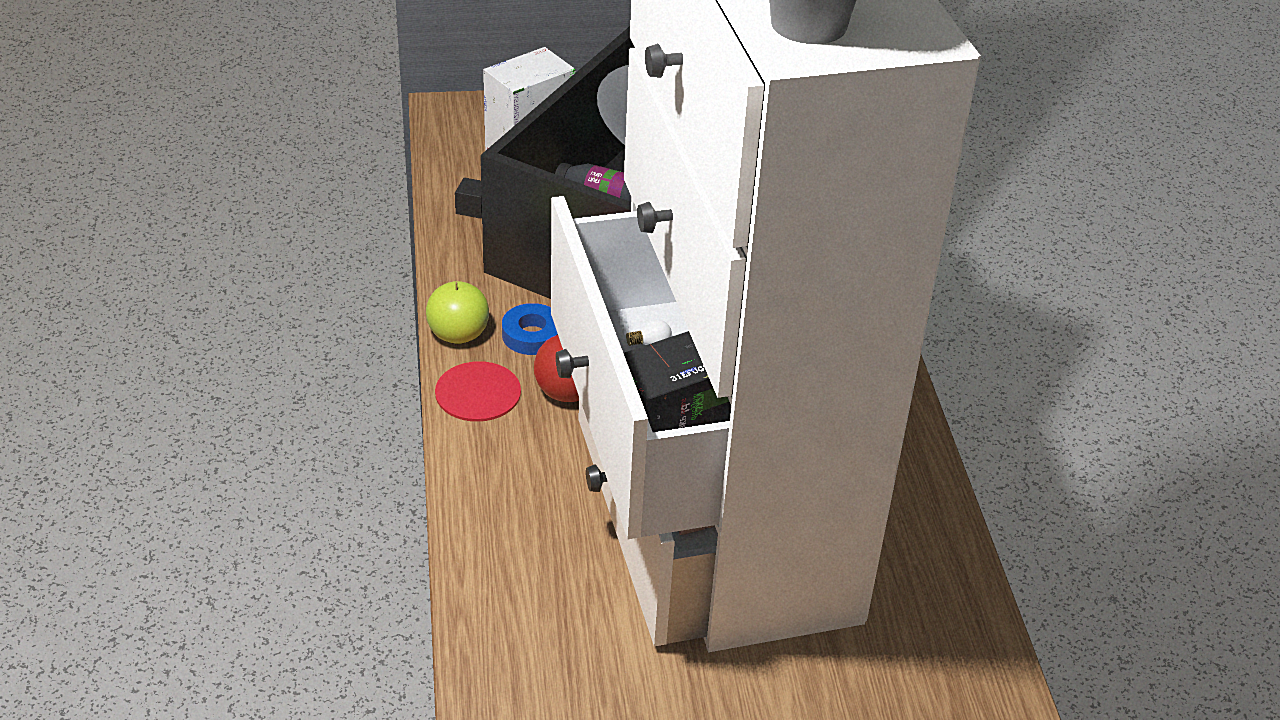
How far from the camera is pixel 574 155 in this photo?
82.31 inches

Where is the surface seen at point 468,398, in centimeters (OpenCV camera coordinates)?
(-18.8, 4.2, 183.9)

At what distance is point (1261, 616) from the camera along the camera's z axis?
285.9 centimetres

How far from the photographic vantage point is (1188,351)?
338.0 centimetres

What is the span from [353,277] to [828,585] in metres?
2.06

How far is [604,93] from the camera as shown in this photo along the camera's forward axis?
2.01 m

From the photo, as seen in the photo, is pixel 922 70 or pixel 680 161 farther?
pixel 680 161

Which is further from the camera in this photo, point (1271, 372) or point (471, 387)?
point (1271, 372)

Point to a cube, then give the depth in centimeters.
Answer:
(469,198), 207.7 centimeters

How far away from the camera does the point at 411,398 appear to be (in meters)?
3.18

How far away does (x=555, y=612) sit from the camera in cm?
162.1

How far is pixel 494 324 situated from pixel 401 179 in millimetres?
1845

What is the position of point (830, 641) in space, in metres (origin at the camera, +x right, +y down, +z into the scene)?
(0.183, 0.271, 1.609)

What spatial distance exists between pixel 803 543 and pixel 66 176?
8.631 ft

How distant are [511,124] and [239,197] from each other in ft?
5.72

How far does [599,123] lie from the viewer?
6.963ft

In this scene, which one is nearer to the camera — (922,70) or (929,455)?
(922,70)

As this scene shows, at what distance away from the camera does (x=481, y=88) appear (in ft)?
7.78

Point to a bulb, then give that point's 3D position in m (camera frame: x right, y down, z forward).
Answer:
(649, 333), at (0.009, -0.026, 1.649)
